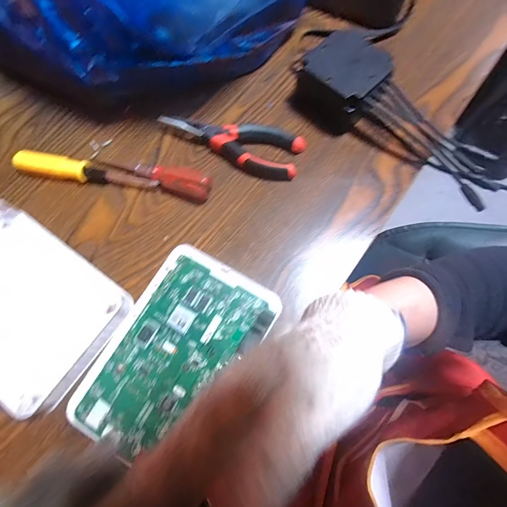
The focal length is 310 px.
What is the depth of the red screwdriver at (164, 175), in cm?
32.7
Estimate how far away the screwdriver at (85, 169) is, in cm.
33.0
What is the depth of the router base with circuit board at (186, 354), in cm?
27.6
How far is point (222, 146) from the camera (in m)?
0.329
